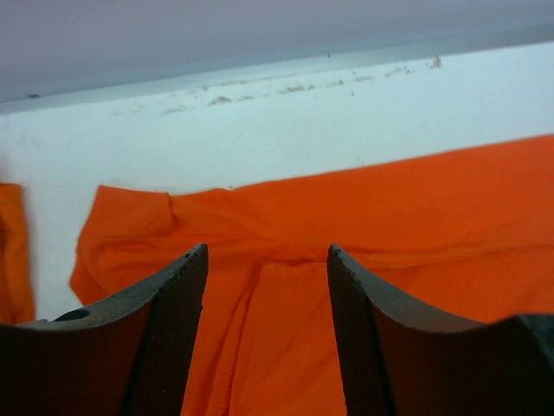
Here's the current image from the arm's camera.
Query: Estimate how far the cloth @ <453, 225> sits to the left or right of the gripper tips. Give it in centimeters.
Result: 17.2 cm to the right
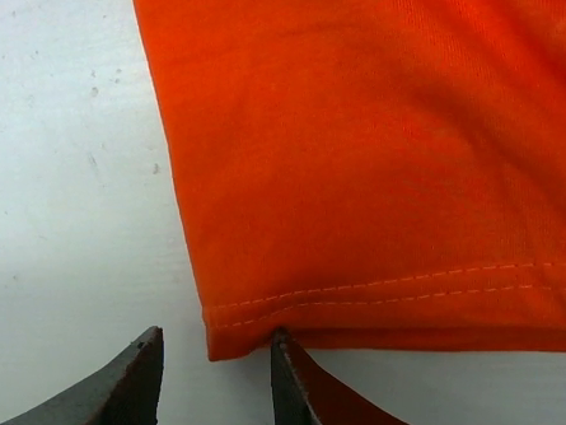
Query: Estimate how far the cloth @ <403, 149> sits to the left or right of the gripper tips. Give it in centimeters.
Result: 4.9 cm to the right
